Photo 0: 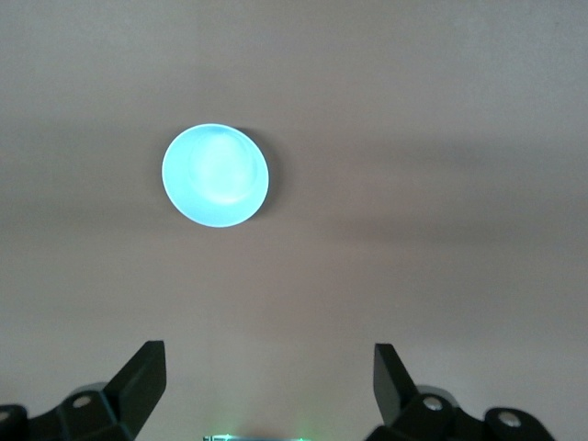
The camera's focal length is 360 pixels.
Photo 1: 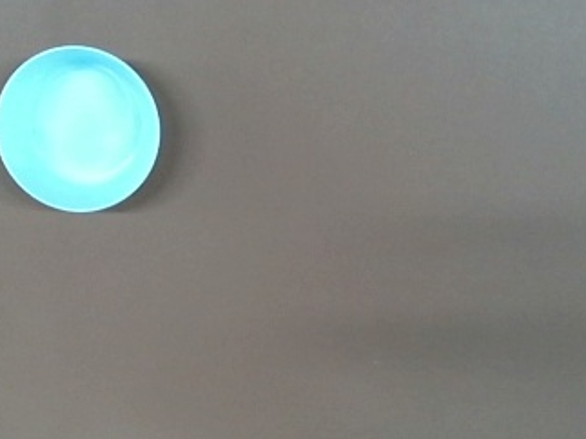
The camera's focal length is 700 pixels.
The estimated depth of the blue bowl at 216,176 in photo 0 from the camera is 44.3cm.
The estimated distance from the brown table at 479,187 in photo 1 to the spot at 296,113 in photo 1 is 15.9cm.
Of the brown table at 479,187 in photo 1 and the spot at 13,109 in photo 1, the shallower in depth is the spot at 13,109 in photo 1.
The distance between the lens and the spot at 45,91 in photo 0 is 40.6cm.
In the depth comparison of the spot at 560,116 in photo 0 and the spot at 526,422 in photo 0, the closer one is the spot at 526,422 in photo 0.
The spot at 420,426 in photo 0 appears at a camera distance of 9.5cm.
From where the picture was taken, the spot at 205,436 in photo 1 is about 61.4cm away.
